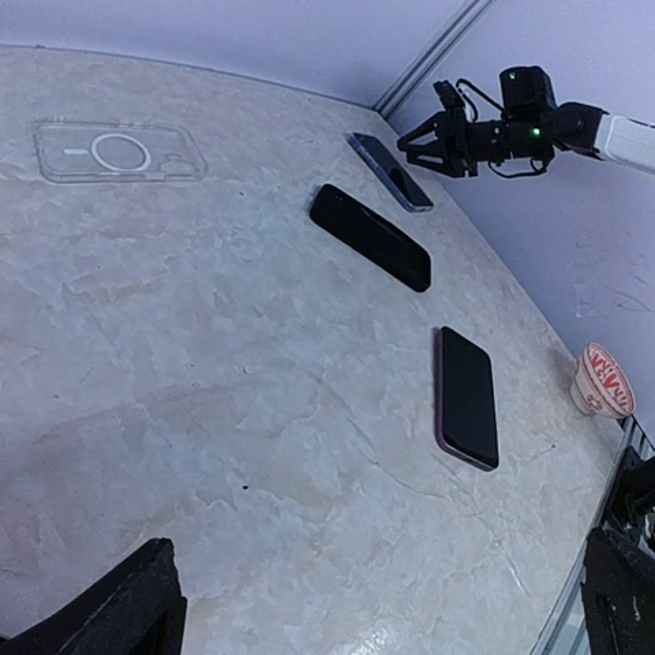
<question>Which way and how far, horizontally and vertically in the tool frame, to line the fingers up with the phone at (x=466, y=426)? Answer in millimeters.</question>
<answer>right 81 millimeters, then down 175 millimeters</answer>
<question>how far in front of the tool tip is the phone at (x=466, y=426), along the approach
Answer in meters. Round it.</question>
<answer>roughly 0.27 meters</answer>
